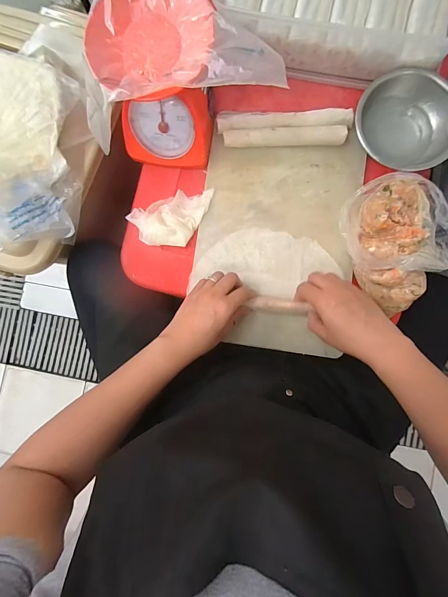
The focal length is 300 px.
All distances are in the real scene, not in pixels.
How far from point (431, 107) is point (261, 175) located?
294 mm

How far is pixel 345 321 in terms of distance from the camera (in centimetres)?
38.6

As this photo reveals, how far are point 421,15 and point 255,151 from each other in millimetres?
313

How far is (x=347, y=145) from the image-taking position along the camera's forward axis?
1.613ft

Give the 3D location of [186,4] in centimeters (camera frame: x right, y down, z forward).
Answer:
(-4.8, -38.3, 38.0)

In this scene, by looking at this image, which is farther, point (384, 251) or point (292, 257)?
point (292, 257)

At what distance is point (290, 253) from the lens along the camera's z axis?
0.50m

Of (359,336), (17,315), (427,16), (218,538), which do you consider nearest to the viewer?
(218,538)

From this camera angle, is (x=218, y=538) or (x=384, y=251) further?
(x=384, y=251)

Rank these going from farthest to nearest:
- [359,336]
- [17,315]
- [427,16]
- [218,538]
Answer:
[17,315], [427,16], [359,336], [218,538]

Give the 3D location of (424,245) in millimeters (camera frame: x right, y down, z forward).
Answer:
(277, -74, 412)

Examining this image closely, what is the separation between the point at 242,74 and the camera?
365 mm

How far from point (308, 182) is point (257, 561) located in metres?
0.49

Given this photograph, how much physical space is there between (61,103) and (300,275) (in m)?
0.47

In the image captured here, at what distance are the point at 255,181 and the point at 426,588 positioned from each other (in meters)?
0.50

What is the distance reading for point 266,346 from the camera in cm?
49.0

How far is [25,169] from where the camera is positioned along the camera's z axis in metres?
0.46

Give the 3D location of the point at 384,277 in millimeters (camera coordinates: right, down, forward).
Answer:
(225, -31, 422)

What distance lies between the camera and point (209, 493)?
195 mm

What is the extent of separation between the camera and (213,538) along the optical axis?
0.18 meters

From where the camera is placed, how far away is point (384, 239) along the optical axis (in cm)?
42.1

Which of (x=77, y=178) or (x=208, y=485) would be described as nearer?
(x=208, y=485)

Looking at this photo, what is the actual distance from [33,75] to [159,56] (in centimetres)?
21.3
